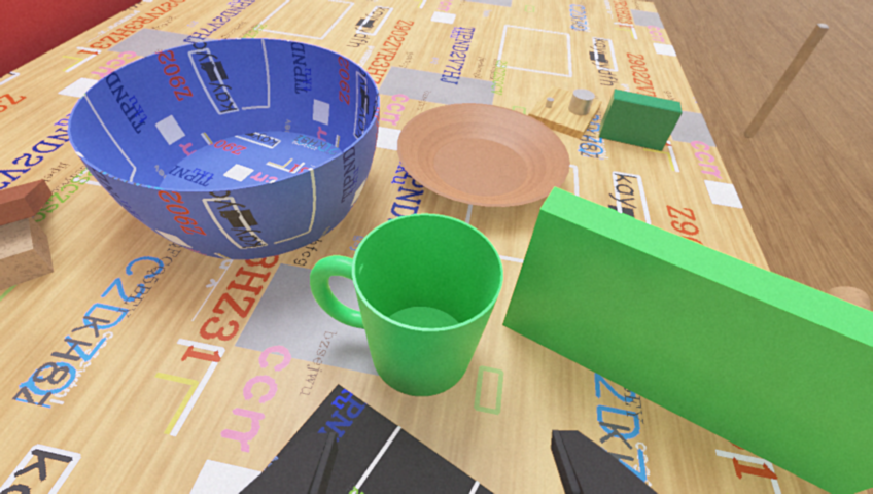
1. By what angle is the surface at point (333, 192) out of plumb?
9 degrees
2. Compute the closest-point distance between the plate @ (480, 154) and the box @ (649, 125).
6 cm
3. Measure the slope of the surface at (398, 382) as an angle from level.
85 degrees
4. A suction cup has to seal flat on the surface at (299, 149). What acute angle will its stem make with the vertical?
0 degrees
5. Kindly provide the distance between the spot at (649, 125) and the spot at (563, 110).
8 cm
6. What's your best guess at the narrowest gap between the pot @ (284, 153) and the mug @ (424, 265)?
5 cm
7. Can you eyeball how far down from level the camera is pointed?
47 degrees
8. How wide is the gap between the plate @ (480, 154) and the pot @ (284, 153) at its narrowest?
2 cm
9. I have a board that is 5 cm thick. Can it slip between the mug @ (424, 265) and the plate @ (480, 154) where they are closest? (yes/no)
Yes
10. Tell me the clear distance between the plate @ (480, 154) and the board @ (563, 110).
3 cm
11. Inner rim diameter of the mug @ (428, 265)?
7 cm
